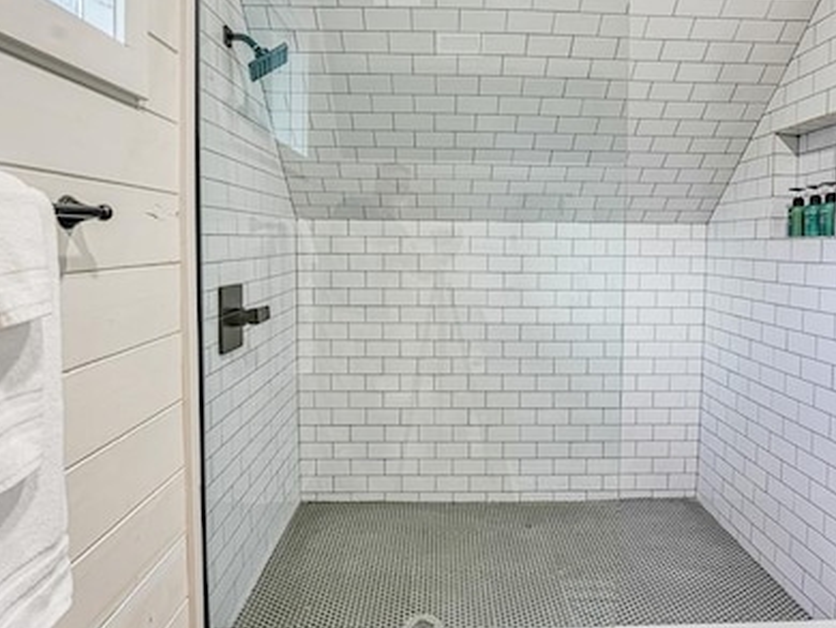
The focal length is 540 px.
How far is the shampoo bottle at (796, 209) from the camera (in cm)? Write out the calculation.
Edges: (797, 187), (795, 237)
Actual span ≈ 18.2 cm
Apparent span = √((797 - 795)² + (237 - 187)²) = 50 px
Distance = focal length · actual span / apparent span = 540 · 18.2 / 50 = 196.6 cm
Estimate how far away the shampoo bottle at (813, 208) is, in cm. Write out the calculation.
Edges: (813, 185), (812, 237)
Actual span ≈ 18.2 cm
Apparent span = √((813 - 812)² + (237 - 185)²) = 52 px
Distance = focal length · actual span / apparent span = 540 · 18.2 / 52 = 189.0 cm
